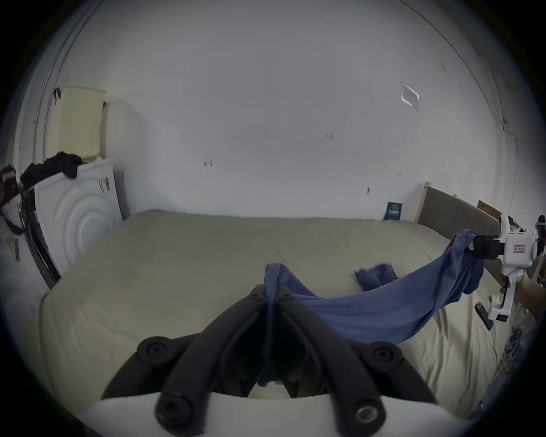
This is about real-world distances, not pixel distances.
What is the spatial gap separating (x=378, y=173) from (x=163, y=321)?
1241 millimetres

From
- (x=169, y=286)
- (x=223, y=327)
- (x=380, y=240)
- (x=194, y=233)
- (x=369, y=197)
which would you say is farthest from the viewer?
(x=369, y=197)

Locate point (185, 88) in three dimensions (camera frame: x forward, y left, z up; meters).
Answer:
(0.596, 0.473, 0.704)

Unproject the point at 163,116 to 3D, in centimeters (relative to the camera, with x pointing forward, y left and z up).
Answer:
(64.0, 61.3, 57.3)

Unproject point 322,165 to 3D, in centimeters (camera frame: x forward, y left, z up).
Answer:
(84.4, -27.7, 30.3)

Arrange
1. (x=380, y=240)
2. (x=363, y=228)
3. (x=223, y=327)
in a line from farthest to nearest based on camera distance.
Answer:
1. (x=363, y=228)
2. (x=380, y=240)
3. (x=223, y=327)

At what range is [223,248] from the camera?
539mm

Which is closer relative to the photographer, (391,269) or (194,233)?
(391,269)

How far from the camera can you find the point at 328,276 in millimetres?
446

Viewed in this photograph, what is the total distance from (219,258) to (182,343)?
458mm

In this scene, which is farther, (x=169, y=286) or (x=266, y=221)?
(x=266, y=221)

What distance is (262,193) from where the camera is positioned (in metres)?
0.877

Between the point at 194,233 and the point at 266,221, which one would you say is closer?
the point at 194,233

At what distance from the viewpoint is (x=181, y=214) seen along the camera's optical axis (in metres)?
0.767

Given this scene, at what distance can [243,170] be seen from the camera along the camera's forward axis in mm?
819

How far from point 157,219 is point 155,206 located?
24.3 cm

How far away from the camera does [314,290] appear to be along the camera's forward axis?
0.395 meters

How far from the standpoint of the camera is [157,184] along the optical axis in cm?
79.0

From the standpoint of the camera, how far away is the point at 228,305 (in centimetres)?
32.7

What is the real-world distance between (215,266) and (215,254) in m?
0.061

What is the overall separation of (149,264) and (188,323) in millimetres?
257

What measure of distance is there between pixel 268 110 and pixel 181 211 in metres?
0.750

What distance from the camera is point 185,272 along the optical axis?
0.402 meters
